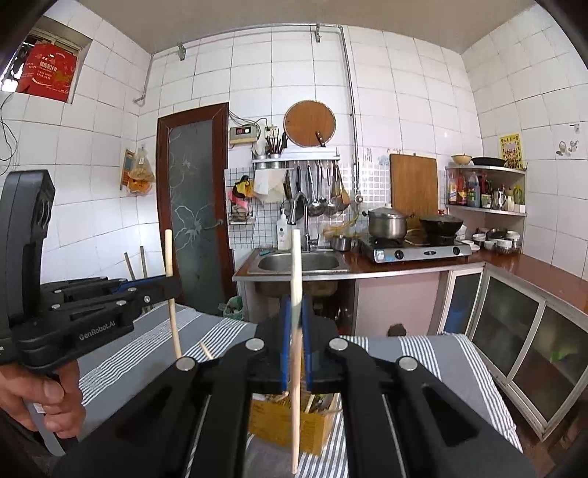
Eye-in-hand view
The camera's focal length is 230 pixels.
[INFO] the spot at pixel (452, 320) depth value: 1.11 m
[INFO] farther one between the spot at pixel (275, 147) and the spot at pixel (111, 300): the spot at pixel (275, 147)
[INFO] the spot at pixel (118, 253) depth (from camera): 1.35 m
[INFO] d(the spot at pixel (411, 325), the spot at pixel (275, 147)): 1.44 m
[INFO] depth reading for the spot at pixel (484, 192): 1.25 m
